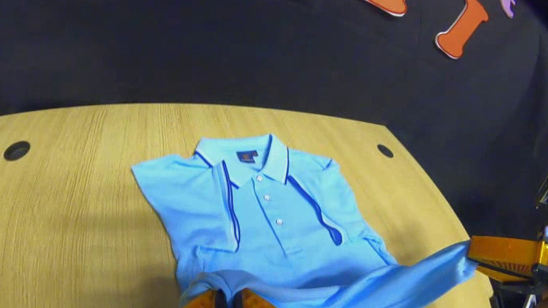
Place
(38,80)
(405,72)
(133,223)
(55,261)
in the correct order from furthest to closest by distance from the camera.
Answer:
(405,72), (38,80), (133,223), (55,261)

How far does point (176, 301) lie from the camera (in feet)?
0.710

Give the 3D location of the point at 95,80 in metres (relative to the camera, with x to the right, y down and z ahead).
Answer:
(-0.355, -0.195, 0.412)

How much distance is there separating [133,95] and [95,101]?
92mm

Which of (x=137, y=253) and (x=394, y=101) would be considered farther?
(x=394, y=101)

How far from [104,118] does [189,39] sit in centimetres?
25.5

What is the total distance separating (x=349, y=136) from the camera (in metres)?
0.703

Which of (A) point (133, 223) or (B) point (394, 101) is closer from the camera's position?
(A) point (133, 223)

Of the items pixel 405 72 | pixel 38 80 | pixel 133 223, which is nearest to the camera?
pixel 133 223

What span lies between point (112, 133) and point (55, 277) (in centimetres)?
32.0

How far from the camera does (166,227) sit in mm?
288

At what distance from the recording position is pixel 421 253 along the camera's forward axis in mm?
414

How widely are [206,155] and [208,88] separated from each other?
212 millimetres

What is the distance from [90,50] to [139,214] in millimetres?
372

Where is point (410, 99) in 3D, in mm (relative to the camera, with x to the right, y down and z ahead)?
(459, -219, 741)

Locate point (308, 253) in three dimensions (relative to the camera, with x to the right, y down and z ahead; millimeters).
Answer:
(52, 156, 328)

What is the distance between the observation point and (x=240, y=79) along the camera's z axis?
0.547m

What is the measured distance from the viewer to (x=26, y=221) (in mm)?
206

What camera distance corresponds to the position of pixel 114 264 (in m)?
0.223

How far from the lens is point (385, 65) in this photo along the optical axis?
0.603 meters

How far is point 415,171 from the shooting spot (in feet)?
2.274

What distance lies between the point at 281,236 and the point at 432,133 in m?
0.748

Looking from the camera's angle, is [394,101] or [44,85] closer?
[44,85]
